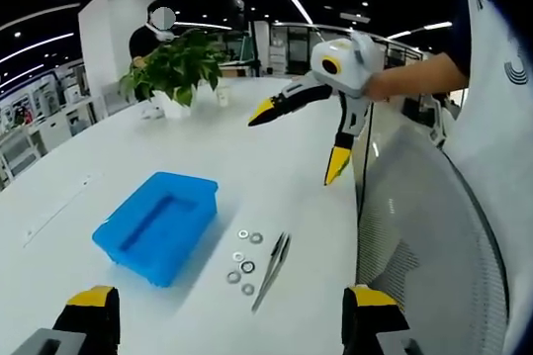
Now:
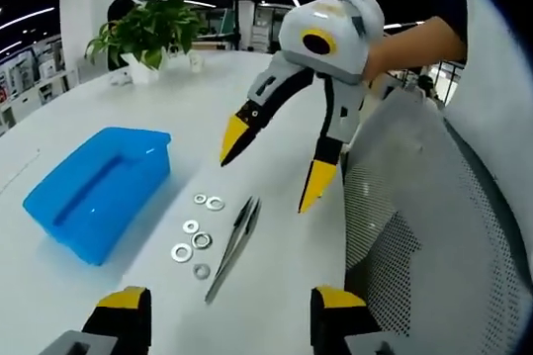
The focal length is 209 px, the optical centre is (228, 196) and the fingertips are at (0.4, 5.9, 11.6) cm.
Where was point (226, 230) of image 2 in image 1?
[266, 259]
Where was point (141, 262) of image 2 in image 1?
[201, 284]
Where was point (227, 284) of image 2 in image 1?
[268, 298]
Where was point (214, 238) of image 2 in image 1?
[256, 265]
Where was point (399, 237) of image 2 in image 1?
[398, 261]
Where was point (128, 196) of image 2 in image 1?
[188, 234]
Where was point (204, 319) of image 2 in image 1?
[251, 327]
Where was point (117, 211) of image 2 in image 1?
[181, 246]
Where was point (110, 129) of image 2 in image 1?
[161, 173]
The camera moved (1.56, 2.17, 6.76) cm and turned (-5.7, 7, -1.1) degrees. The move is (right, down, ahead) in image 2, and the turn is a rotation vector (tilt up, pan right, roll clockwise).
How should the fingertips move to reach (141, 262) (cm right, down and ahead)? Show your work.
Match in image 1: (201, 284)
Lens distortion: too large to triangulate
Depth by eye ~ 17.2 cm
Right of the camera ~ -7.9 cm
Down from the camera ~ 6.0 cm
Offset = (right, down, depth) - fingertips = (-7.9, 6.0, 17.2) - (0.4, 5.9, 11.6) = (-8.3, 0.1, 5.6) cm
Between the fingers? no
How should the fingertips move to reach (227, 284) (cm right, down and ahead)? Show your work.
Match in image 1: (268, 298)
Lens distortion: too large to triangulate
Depth by eye ~ 16.2 cm
Right of the camera ~ -0.1 cm
Down from the camera ~ 7.3 cm
Offset = (right, down, depth) - fingertips = (-0.1, 7.3, 16.2) - (0.4, 5.9, 11.6) = (-0.5, 1.4, 4.6) cm
Between the fingers? no
